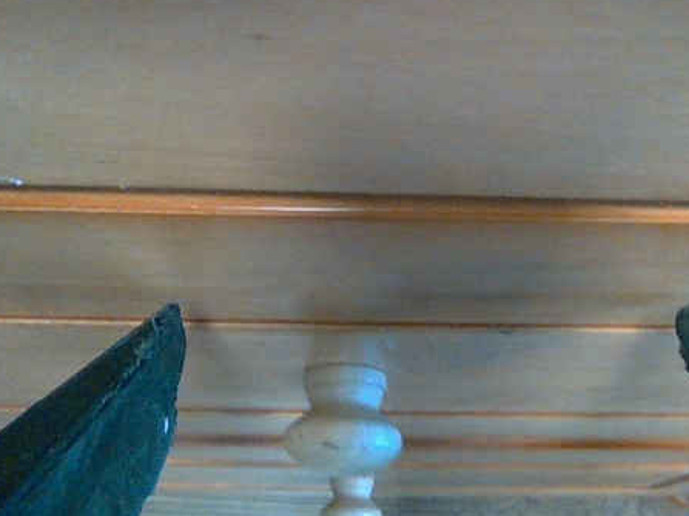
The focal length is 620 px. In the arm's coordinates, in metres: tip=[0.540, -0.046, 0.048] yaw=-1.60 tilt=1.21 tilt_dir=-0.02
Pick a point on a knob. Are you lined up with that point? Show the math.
Knob: at (344, 436)
Going straight down, the gripper lands at: (425, 320)
Error right in the image ≈ -0.015 m
Error up in the image ≈ -0.008 m
Image right, in the arm's axes = (cos(yaw), sin(yaw)) = (cos(-1.60), sin(-1.60)) = (-0.029, -1.000)
Image up, in the arm's axes = (-sin(yaw), cos(yaw)) = (1.000, -0.029)
Move = error right × image right + error up × image up = -0.015 × (-0.029, -1.000) + (-0.008) × (1.000, -0.029) = (-0.008, 0.015) m
Goal = tip + move = (0.540, -0.046) + (-0.008, 0.015) = (0.532, -0.031) m
Length of the move = √((-0.008)² + 0.015²) = 0.017 m
Lined up (within 0.02 m)? 0.017 < 0.02, so yes
